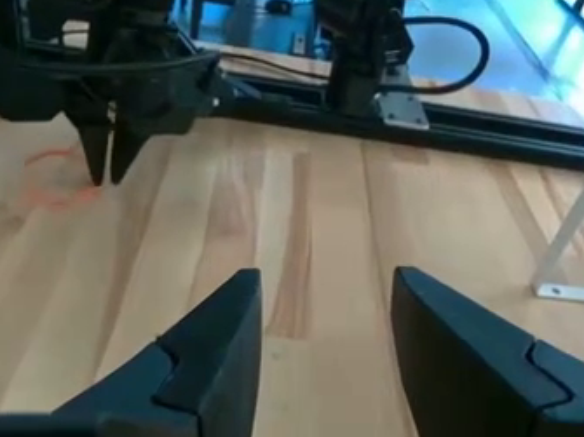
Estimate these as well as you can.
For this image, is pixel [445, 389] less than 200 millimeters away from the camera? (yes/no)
Yes.
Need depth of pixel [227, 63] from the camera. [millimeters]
About 680 millimeters from the camera.
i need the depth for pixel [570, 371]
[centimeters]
I'd estimate 6.8 centimeters.
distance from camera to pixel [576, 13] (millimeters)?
Close to 3949 millimeters.
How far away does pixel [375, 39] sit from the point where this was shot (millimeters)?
Looks like 539 millimeters.
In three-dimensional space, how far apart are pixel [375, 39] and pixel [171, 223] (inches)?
I get 10.3 inches.
